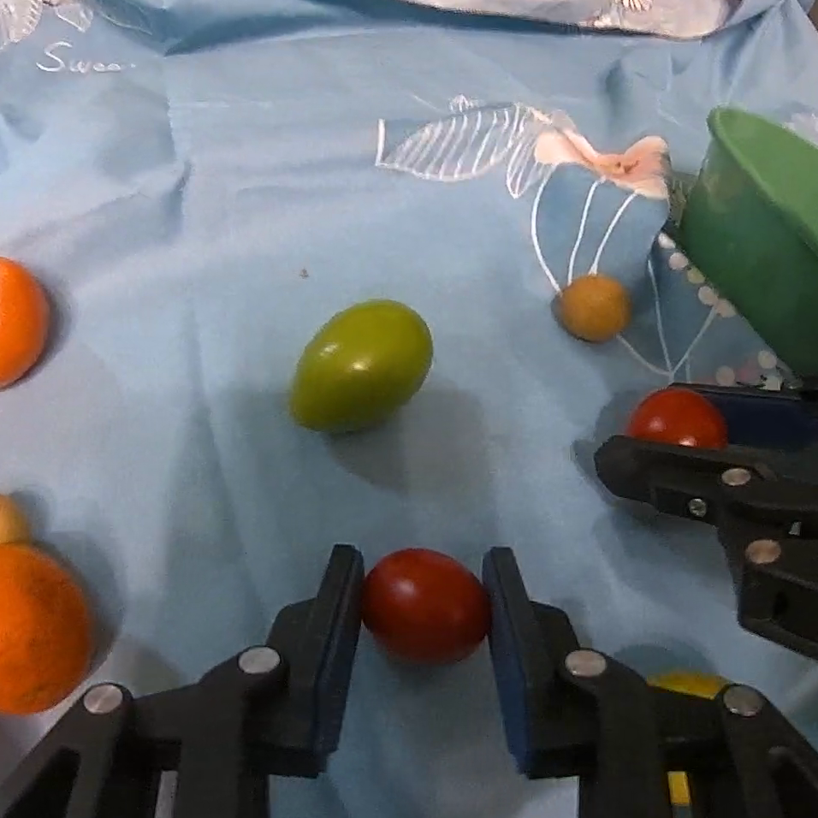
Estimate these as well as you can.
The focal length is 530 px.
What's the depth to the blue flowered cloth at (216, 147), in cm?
Roughly 17.6 cm from the viewpoint.
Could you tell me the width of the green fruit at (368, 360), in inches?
Somewhere near 1.2 in.
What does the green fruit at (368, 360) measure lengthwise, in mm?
Somewhere around 45 mm.
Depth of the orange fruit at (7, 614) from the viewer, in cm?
About 7.7 cm from the camera.
